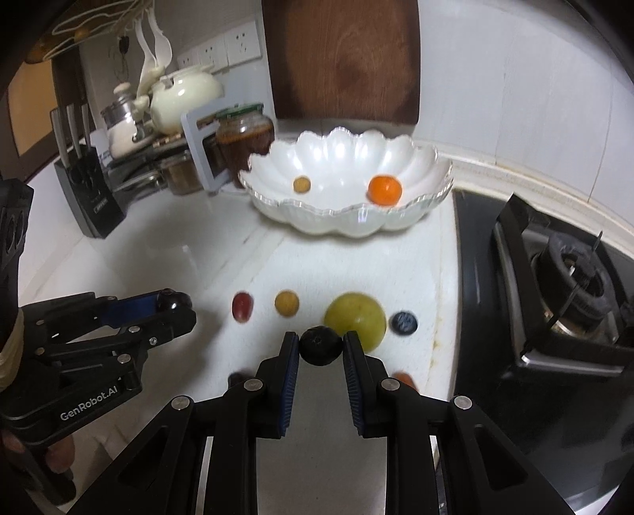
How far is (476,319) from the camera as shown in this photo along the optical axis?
18.6 cm

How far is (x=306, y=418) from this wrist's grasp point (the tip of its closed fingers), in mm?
74

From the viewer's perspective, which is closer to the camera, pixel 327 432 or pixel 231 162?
pixel 327 432

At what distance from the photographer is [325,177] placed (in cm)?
38.2

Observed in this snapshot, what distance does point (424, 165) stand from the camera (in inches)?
12.73

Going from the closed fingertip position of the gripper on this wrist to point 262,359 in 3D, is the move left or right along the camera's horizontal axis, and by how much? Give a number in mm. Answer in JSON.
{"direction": "left", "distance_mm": 49}

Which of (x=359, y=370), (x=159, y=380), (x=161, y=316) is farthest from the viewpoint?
(x=159, y=380)

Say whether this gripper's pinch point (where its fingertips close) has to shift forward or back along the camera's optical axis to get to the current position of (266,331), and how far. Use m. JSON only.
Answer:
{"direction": "forward", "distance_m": 0.079}

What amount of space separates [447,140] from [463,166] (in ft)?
0.184

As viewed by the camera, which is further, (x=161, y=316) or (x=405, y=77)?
(x=405, y=77)

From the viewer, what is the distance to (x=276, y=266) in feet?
0.863

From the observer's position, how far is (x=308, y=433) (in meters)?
0.145

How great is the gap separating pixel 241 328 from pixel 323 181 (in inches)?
10.53

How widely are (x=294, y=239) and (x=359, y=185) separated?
0.486 feet

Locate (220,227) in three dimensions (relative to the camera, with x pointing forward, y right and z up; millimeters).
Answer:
(331, -144, 64)

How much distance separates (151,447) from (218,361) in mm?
156

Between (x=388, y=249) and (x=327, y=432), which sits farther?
(x=388, y=249)

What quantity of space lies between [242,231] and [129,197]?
506mm

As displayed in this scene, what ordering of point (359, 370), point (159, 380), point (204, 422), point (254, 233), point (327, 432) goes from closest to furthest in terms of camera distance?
point (204, 422), point (359, 370), point (327, 432), point (159, 380), point (254, 233)

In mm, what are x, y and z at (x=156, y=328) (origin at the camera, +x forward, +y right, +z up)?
(113, -93, -32)

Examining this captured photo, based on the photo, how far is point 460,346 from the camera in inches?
6.78

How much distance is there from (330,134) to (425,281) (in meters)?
0.317

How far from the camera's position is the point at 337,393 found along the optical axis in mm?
165

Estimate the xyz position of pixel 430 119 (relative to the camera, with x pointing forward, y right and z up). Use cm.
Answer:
(33.1, 19.1, 26.4)

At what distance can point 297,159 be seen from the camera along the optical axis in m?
0.383

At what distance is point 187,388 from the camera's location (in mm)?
172

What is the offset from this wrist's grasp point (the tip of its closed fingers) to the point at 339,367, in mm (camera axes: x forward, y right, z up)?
(50, 14, -37)
